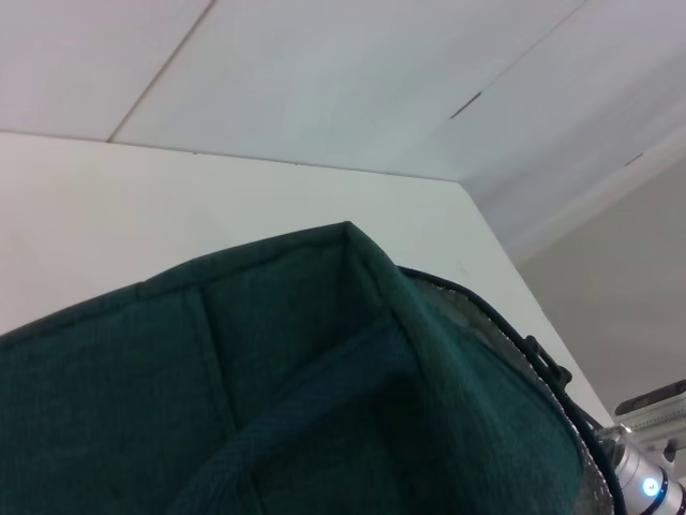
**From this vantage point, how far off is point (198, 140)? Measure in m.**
0.545 metres.

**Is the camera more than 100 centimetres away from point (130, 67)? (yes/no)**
No.

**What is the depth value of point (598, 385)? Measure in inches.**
60.5 inches.

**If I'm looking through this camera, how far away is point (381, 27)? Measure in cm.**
51.1 centimetres.

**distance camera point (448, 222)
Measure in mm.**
839 millimetres.

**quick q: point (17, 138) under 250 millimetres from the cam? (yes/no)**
No.

